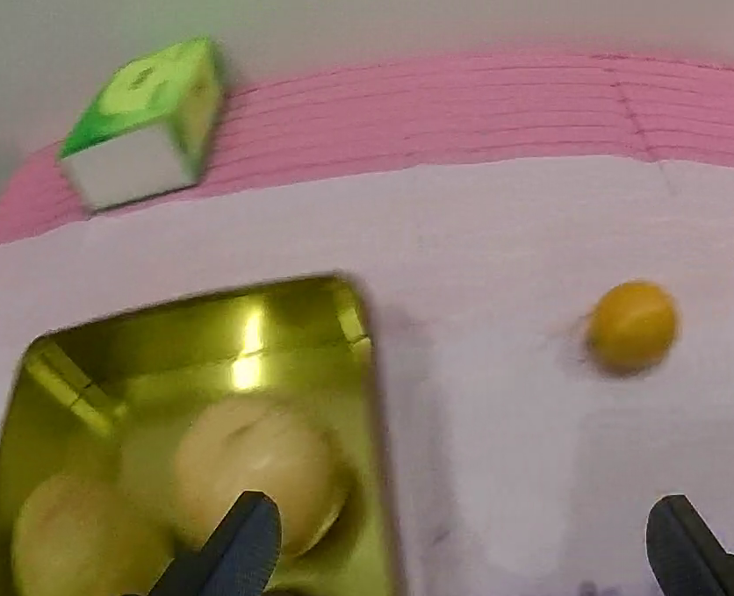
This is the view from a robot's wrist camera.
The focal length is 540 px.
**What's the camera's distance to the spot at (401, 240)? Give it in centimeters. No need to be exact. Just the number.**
28

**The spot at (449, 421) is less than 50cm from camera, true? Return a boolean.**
true

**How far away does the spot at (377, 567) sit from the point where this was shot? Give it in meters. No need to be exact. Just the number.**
0.18

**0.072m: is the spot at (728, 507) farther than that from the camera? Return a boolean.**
true

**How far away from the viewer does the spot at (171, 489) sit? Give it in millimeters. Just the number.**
217

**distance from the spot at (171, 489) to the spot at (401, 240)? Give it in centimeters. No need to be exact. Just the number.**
17

